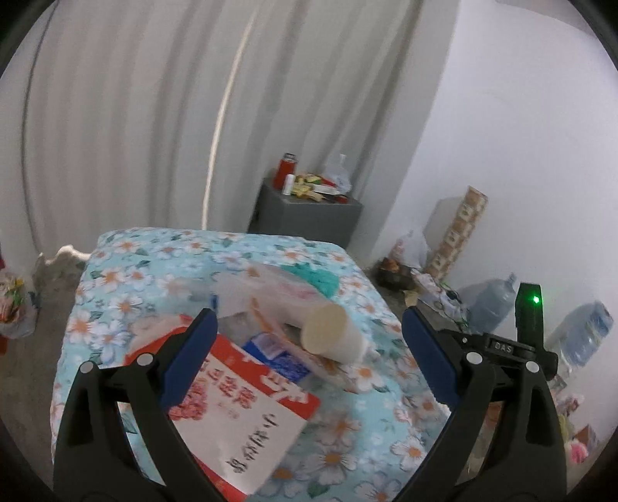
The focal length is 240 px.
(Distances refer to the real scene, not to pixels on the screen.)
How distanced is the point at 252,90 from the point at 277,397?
3.580 feet

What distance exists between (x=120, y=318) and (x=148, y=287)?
79 mm

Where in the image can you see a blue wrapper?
(276,355)

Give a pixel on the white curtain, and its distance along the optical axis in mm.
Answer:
(155, 116), 739 mm

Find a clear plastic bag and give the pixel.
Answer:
(263,286)

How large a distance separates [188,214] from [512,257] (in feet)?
6.426

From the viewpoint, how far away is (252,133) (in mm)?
1020

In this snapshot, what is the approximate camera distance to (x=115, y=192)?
0.808m

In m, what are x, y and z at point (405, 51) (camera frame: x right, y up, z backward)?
(0.619, 1.271, -1.069)

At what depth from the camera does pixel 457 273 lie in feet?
4.934

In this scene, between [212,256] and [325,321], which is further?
[212,256]

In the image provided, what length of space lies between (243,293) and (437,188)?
163.6 centimetres

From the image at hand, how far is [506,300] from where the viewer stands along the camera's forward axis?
1056 mm

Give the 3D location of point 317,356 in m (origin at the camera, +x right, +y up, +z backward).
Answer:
(0.009, -0.136, -0.269)

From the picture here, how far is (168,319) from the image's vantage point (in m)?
0.251

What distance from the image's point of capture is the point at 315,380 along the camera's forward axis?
28.6cm

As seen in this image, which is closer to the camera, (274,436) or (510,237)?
(274,436)

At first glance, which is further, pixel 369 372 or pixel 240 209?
pixel 240 209

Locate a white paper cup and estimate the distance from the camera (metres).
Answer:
(332, 336), 0.273 metres

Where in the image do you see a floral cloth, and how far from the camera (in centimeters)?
[128,278], 31.2 centimeters

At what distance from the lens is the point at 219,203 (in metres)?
1.095

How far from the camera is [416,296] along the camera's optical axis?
1.354m

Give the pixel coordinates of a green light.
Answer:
(536,300)
